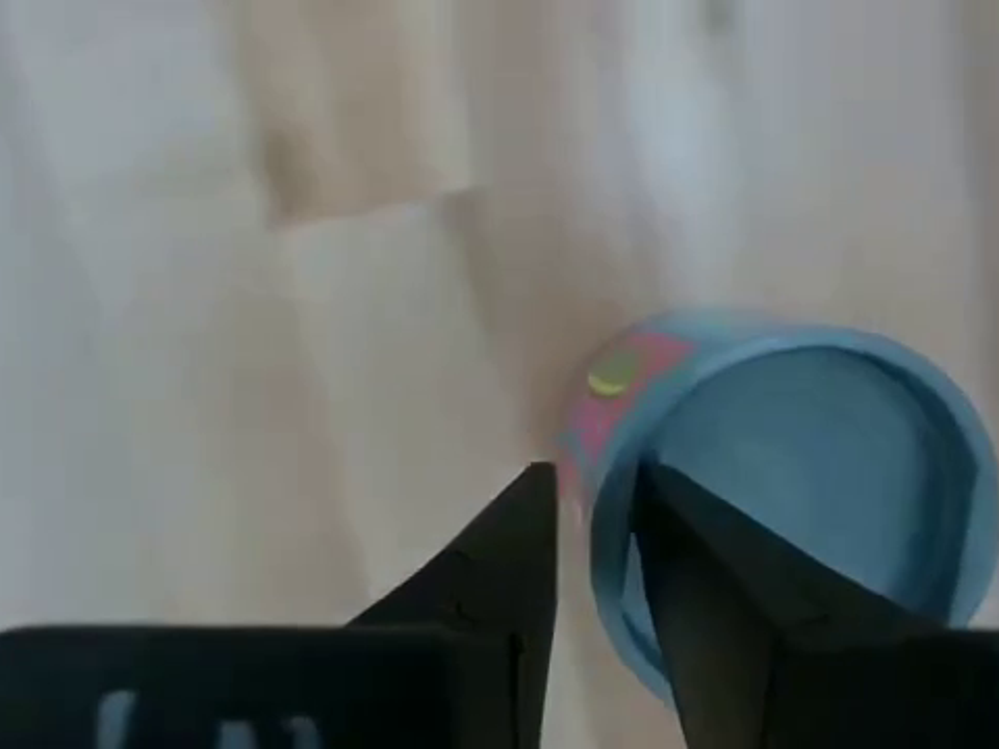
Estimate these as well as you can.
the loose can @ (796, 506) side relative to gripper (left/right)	right
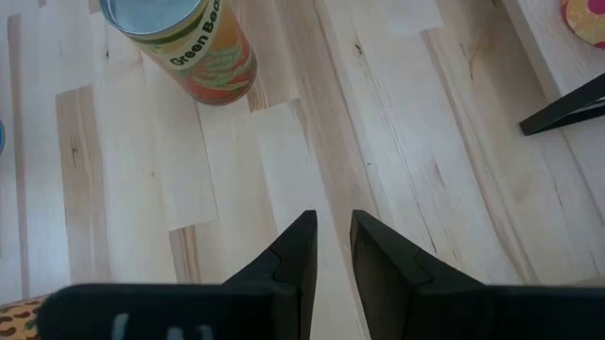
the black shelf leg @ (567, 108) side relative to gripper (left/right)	right
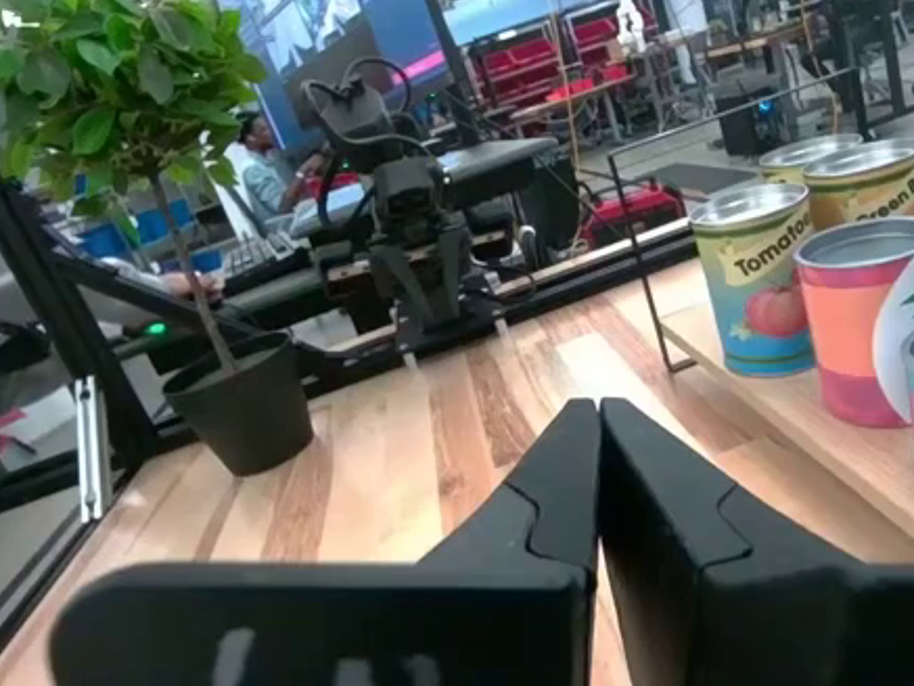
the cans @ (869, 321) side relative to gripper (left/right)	right
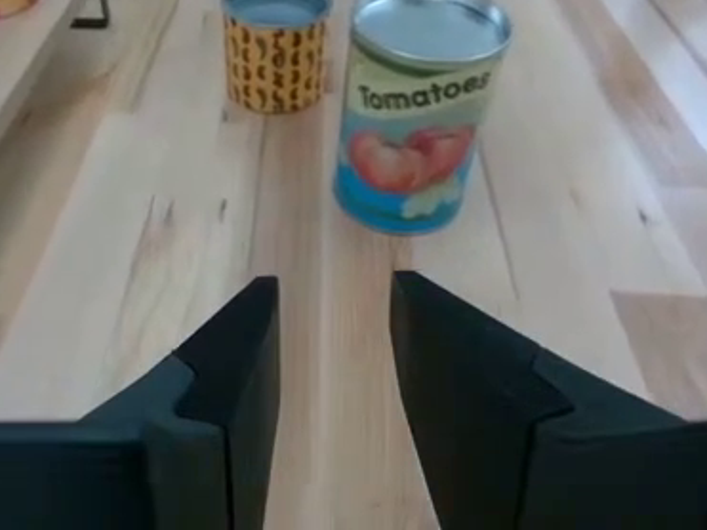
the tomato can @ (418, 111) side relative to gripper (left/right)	right
